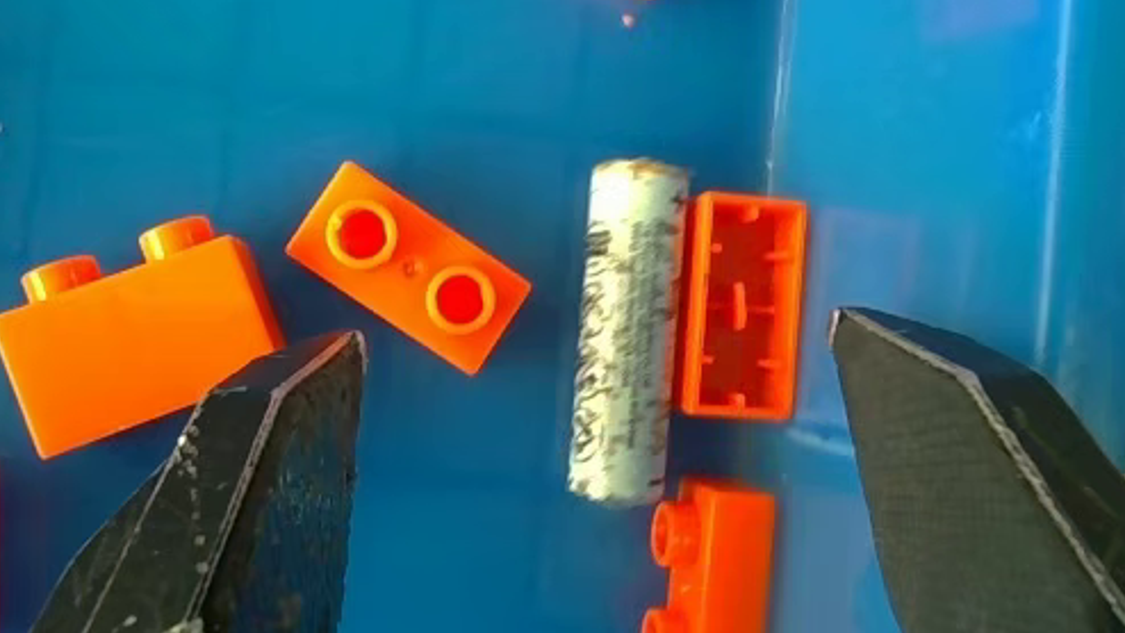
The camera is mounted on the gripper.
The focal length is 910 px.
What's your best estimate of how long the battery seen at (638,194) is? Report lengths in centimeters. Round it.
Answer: 5 centimeters
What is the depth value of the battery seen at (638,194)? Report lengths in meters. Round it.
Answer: 0.13 meters
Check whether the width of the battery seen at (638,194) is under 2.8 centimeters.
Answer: yes
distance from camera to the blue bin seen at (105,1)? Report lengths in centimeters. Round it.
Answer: 13 centimeters
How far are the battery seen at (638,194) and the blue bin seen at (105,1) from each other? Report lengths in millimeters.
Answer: 79 millimeters
